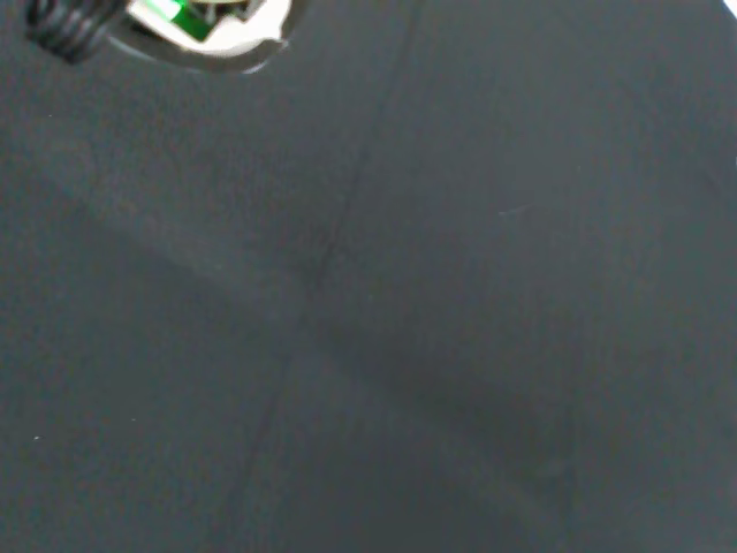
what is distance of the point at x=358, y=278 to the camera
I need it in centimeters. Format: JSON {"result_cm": 40}
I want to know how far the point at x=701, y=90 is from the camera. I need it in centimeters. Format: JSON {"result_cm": 80}
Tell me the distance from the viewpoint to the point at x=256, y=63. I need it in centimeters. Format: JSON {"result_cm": 40}
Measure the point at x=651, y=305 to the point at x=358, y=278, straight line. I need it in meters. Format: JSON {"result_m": 0.32}
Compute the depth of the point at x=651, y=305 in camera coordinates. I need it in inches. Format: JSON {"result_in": 24}
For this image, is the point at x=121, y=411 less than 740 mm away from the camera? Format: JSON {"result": true}
